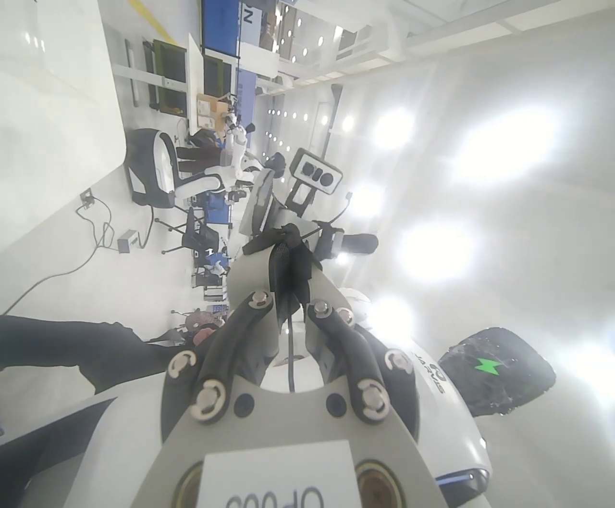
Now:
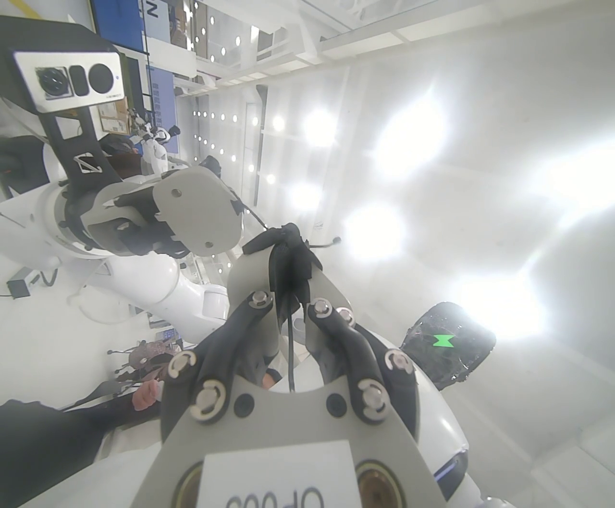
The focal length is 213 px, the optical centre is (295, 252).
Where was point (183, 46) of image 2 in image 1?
[269, 48]
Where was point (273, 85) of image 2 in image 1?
[348, 84]
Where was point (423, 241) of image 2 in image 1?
[497, 266]
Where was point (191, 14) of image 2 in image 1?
[281, 18]
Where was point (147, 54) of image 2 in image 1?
[238, 57]
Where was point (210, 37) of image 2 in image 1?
[294, 38]
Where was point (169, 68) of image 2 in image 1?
[254, 69]
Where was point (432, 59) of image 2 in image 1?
[548, 51]
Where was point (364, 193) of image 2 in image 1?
[431, 202]
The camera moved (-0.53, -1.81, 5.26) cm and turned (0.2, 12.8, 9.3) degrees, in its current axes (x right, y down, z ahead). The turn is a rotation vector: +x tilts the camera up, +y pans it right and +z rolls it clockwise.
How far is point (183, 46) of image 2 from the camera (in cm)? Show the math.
In image 1: (269, 48)
Lens distortion: small
With the camera's turn undone = (269, 48) rotated by (-0.2, -12.8, -9.3) degrees = (183, 46)
Parallax in x = 183 - 183 = 0 px, too small to triangulate
Depth ≈ 479.9 cm
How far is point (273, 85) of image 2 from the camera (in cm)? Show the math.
In image 1: (348, 84)
Lens distortion: small
With the camera's turn undone = (348, 84) rotated by (-0.2, -12.8, -9.3) degrees = (273, 85)
Parallax in x = 273 - 273 = 0 px, too small to triangulate
Depth ≈ 552.7 cm
